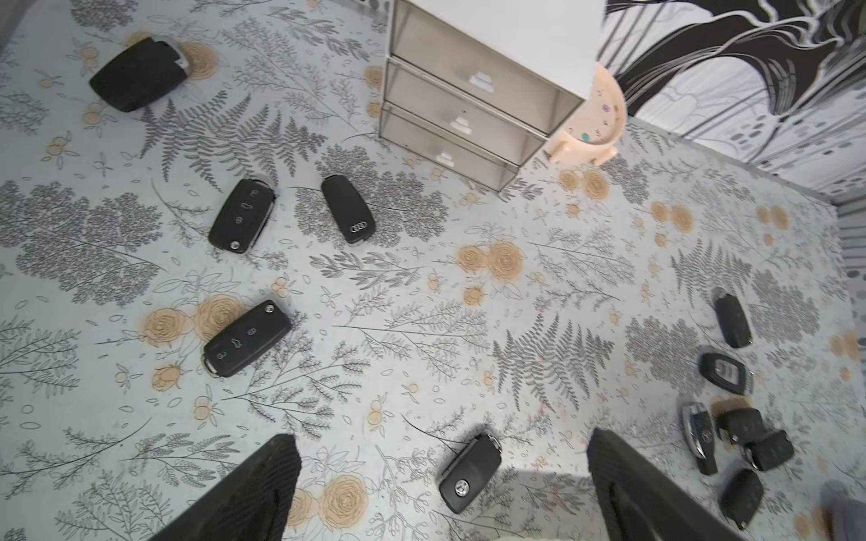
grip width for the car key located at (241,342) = 3.4 centimetres
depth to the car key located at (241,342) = 25.0 centimetres
